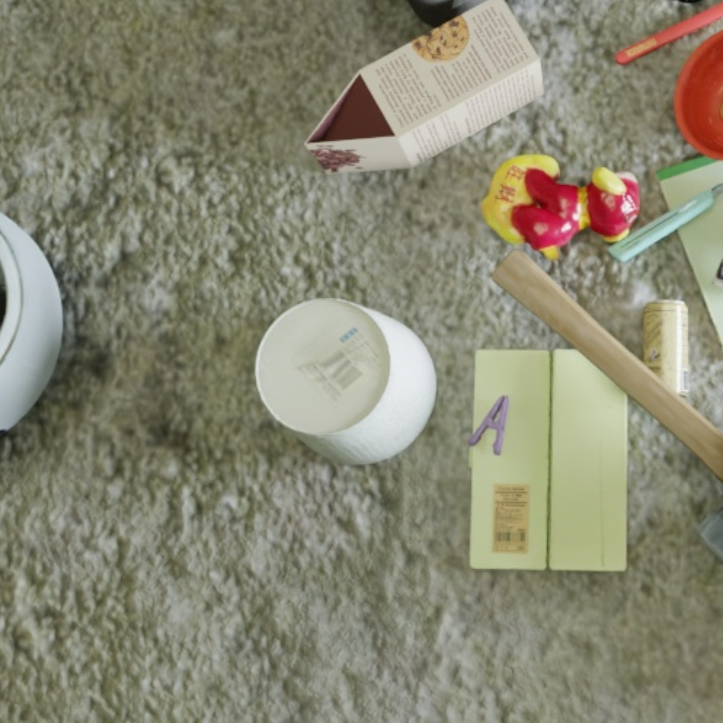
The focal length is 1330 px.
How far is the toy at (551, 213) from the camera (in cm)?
115.8
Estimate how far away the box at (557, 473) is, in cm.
113.0
